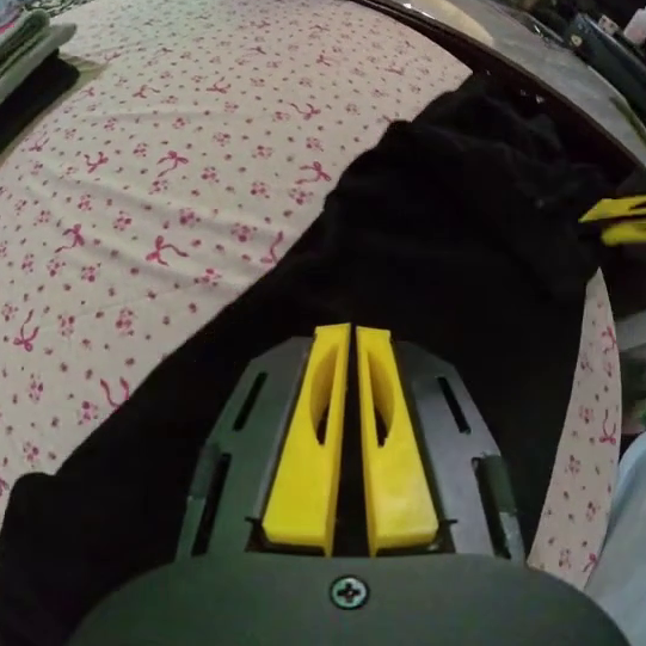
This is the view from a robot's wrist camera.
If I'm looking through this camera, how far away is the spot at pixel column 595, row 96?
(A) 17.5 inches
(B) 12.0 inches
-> (A) 17.5 inches
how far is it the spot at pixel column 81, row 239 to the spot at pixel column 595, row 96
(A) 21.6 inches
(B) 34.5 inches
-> (B) 34.5 inches
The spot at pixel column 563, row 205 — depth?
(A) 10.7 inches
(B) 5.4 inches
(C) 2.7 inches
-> (A) 10.7 inches
